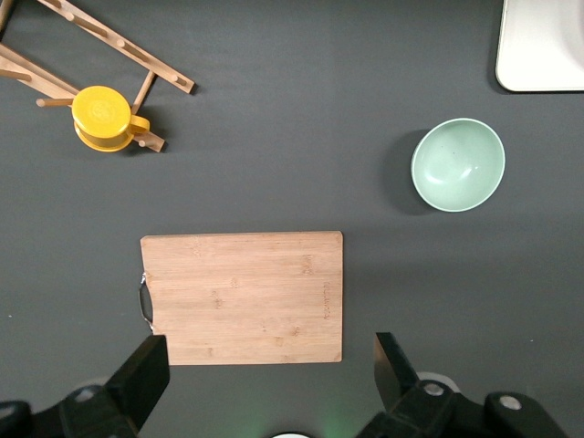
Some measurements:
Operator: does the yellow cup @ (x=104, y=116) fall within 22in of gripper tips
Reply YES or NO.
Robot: YES
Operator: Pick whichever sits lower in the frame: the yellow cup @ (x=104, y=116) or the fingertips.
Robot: the fingertips
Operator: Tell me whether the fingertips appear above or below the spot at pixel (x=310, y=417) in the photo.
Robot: above
